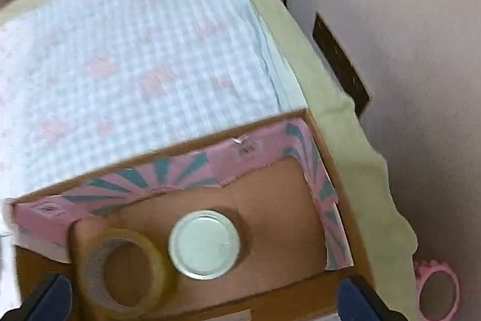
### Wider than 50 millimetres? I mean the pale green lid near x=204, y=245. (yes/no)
yes

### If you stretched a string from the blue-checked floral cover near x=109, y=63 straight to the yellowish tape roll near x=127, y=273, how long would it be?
299 millimetres

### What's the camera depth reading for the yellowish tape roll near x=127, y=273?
340 millimetres

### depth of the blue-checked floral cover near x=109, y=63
426 millimetres

